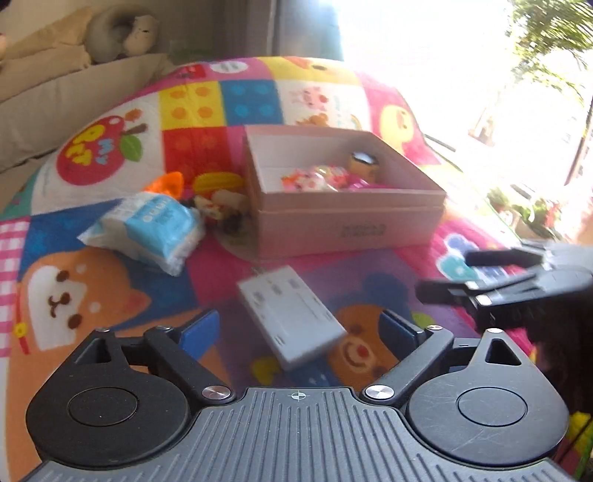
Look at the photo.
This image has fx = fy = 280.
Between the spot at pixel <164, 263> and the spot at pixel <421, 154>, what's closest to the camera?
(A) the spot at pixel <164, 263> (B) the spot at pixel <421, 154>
A
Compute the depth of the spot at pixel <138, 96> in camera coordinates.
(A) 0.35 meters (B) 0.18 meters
A
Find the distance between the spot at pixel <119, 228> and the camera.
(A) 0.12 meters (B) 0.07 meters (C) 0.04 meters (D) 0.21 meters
D
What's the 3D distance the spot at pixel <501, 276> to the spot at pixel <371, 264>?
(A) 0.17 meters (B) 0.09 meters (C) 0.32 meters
A
